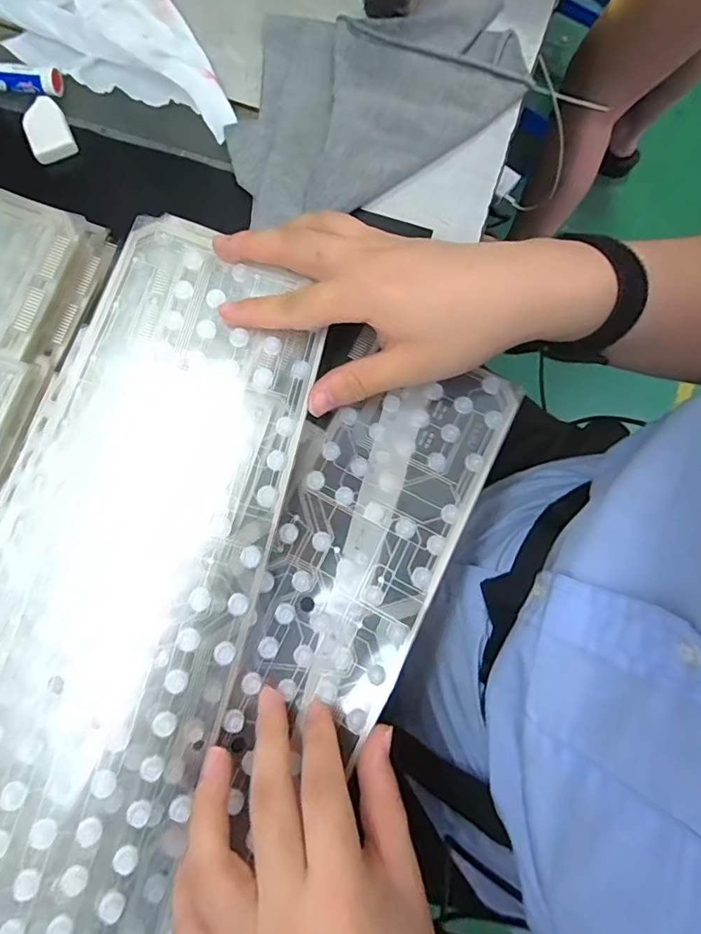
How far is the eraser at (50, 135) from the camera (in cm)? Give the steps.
Endpoints: (36, 98), (62, 160)
True span ≈ 4.4 cm
Apparent span = √((62 − 36)² + (160 − 98)²) = 67 px
Focal length ≈ 510 px
Depth = focal length × true span ÷ apparent span = 510 × 4.4 ÷ 67 = 33.5 cm
